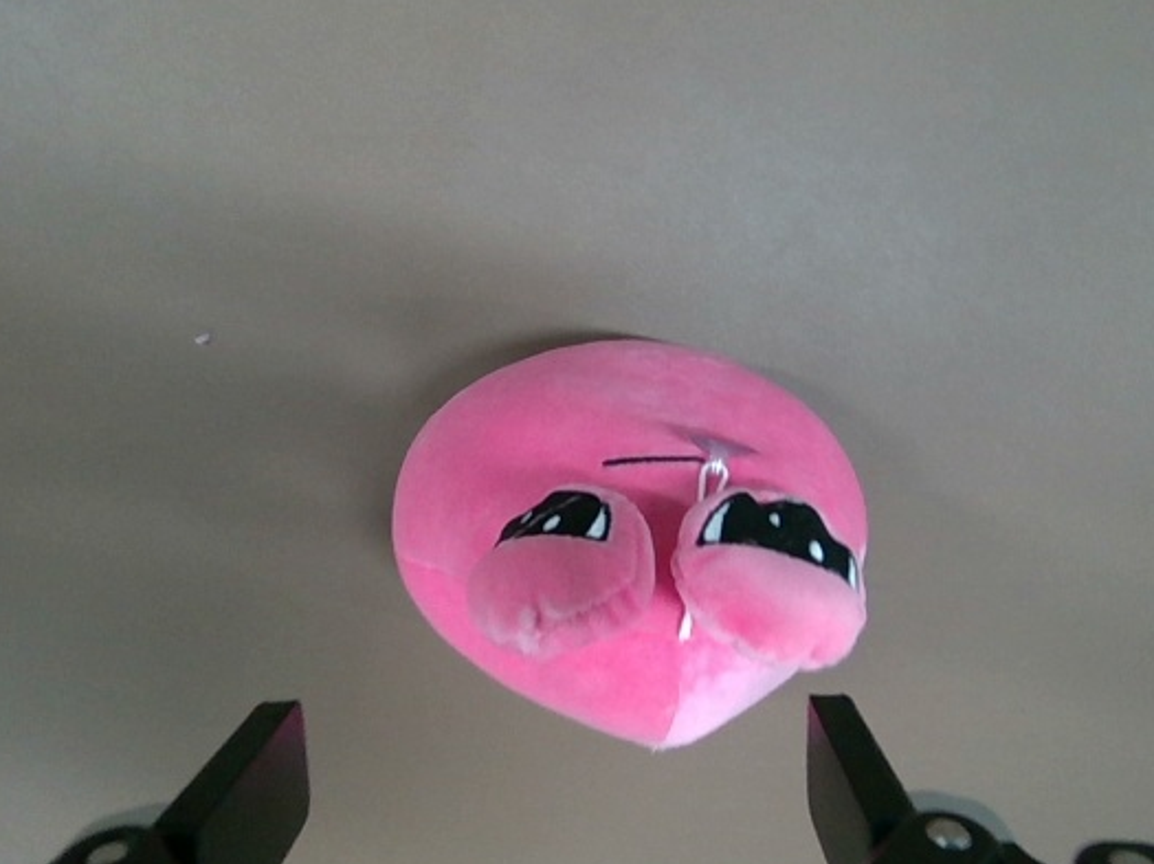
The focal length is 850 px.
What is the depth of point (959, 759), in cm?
44.1
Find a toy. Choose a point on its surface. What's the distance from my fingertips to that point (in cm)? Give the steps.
Where the fingertips would meet: pixel (558, 713), depth: about 16.4 cm
Toy: pixel (631, 533), depth: about 23.7 cm
Forward = object depth - fingertip depth = 23.7 - 16.4 = 7.3 cm
Right of the fingertips: about 1.6 cm
Down from the fingertips: about -2.4 cm
Distance = sqrt(forward^2 + right^2 + down^2) = sqrt(7.3^2 + 1.6^2 + (-2.4)^2) = 7.8 cm
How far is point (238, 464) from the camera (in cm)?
40.7
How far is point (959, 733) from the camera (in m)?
0.438
